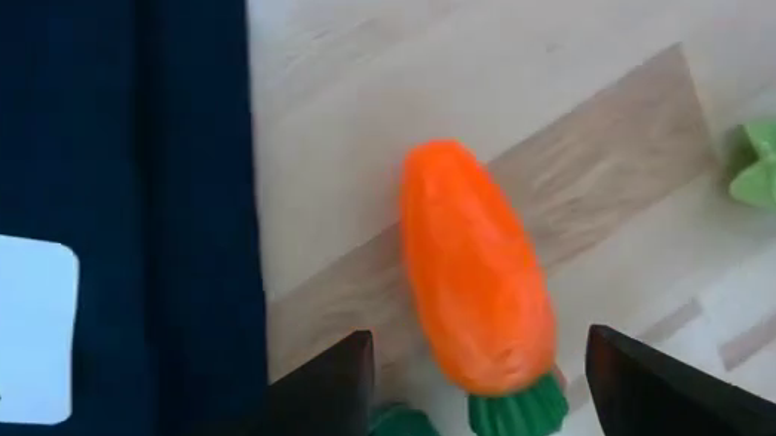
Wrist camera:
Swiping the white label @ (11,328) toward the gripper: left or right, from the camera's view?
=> right
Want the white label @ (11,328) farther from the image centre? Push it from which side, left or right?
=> right
